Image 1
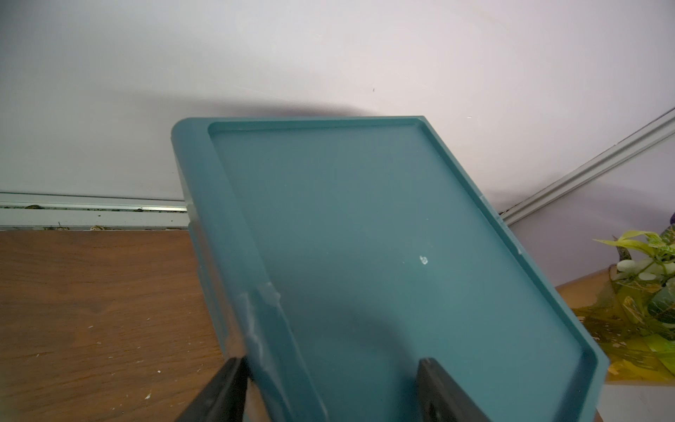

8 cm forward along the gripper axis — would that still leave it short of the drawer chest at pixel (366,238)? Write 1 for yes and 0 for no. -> 0
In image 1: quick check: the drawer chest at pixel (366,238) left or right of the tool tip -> right
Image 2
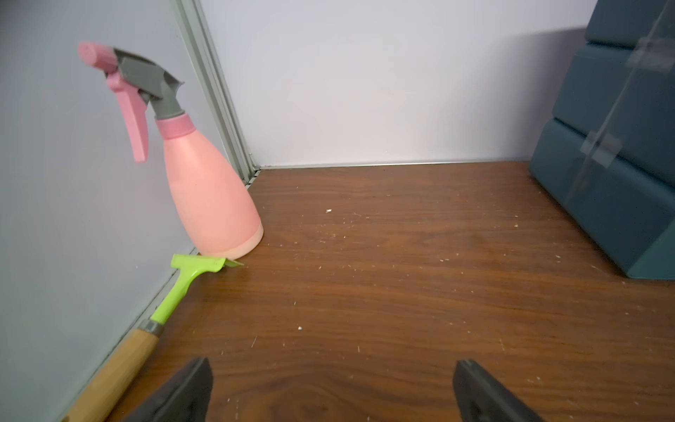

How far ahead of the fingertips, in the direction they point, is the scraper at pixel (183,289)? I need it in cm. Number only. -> 12
